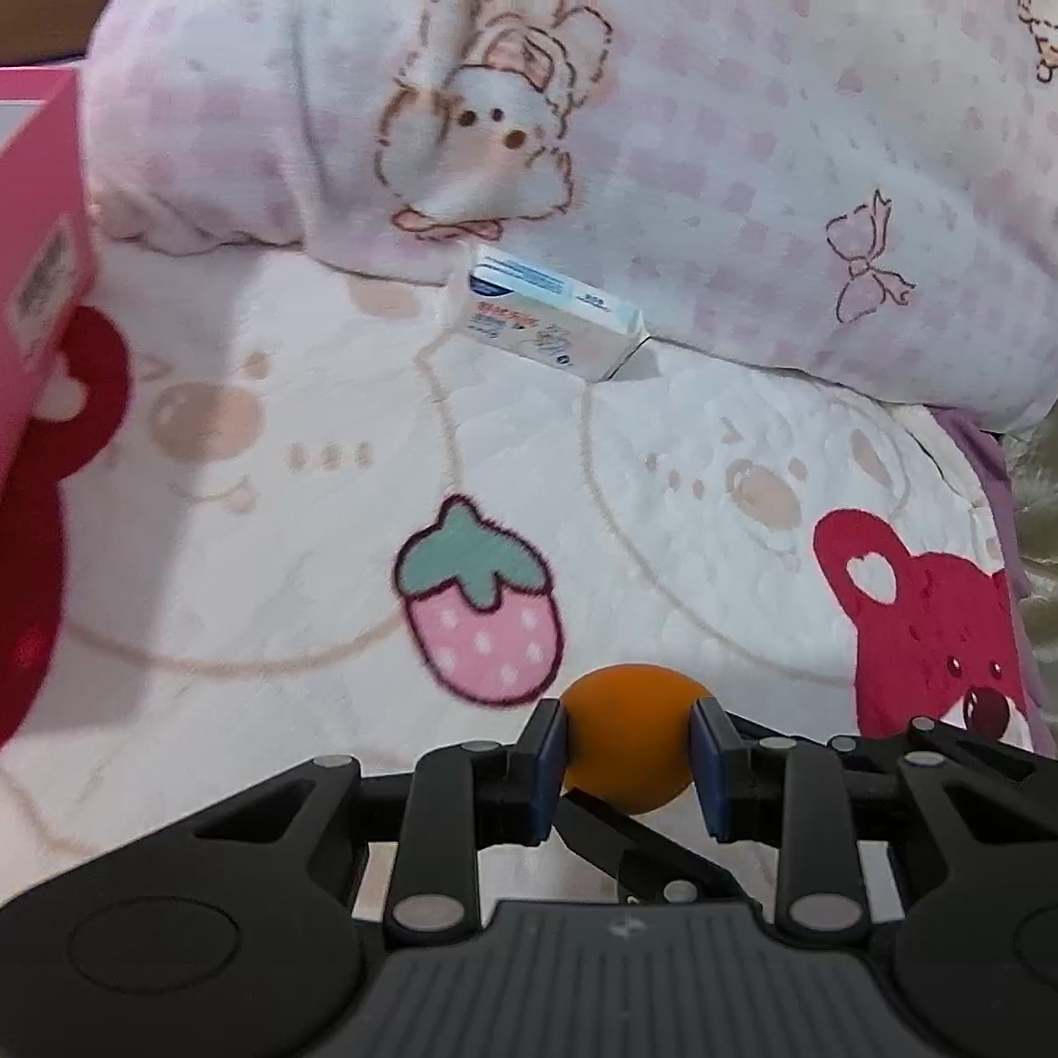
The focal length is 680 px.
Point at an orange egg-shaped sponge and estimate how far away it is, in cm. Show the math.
Position in the image: (629, 748)
Edge pixels: (610, 805), (643, 664)
Size in the image = √((643 - 610)² + (805 - 664)²) = 145 px
Physical size ≈ 3.5 cm
Depth = focal length × physical size / size in the image = 680 × 3.5 / 145 = 16.4 cm
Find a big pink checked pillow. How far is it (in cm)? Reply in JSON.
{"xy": [706, 164], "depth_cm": 27.8}
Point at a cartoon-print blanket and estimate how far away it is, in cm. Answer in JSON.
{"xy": [706, 508], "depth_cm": 32.0}
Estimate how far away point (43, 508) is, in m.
0.18
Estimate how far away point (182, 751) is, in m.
0.18
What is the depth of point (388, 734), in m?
0.22
